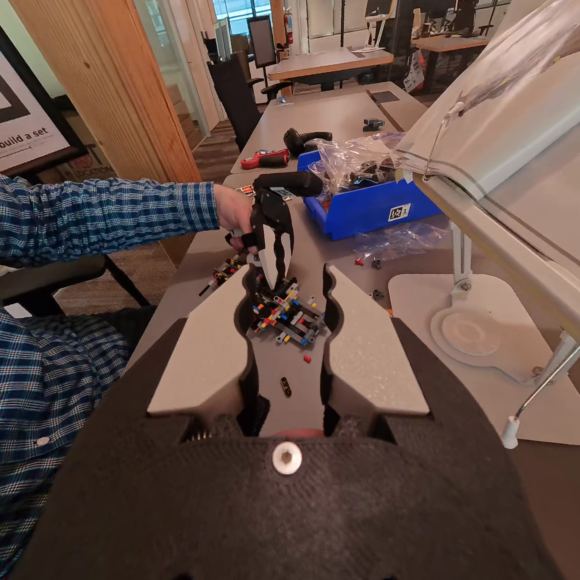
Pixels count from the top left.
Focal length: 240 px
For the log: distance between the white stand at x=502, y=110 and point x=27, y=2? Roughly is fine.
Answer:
85 cm.
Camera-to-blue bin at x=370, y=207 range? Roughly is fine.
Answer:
44 cm.
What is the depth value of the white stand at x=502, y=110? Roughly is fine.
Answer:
20 cm.
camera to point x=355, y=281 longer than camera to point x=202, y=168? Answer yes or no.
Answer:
No.
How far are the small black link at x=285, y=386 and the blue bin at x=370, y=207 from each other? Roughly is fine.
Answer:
34 cm.
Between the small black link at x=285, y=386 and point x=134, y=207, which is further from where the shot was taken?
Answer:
Point x=134, y=207.
